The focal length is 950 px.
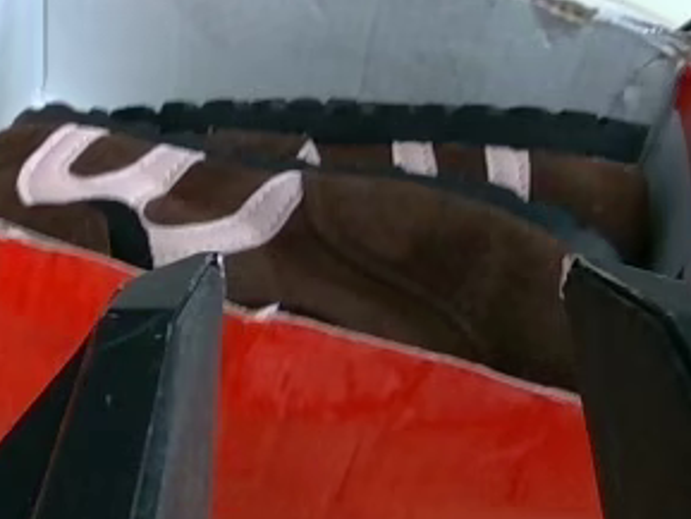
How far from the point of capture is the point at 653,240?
0.744ft

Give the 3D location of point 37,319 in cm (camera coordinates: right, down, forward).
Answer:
(-5.1, 1.0, 15.6)

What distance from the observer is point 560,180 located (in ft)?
0.756

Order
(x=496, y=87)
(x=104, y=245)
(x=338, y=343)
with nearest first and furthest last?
(x=338, y=343) < (x=104, y=245) < (x=496, y=87)

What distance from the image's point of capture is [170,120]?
0.260 meters

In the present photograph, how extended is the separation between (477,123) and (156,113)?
9.0cm

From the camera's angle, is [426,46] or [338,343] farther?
[426,46]

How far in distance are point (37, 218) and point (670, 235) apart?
0.143 m

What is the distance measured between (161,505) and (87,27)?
0.745ft

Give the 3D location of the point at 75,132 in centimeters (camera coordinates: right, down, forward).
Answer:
(-6.5, -3.0, 22.4)

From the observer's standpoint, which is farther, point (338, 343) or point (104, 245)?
point (104, 245)

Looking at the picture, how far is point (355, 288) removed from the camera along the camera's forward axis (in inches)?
7.93

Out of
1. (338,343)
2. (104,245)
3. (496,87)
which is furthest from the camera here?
(496,87)

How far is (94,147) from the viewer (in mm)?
220

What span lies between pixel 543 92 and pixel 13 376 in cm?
15.4

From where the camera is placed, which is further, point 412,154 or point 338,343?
point 412,154

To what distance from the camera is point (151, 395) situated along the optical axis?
0.070 metres

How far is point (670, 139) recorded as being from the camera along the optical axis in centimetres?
23.8

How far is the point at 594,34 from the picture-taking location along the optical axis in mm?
241

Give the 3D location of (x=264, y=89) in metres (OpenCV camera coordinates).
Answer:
(-0.023, -0.047, 0.264)

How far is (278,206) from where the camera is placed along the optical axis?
20.8 cm

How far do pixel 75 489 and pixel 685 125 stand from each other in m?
0.203
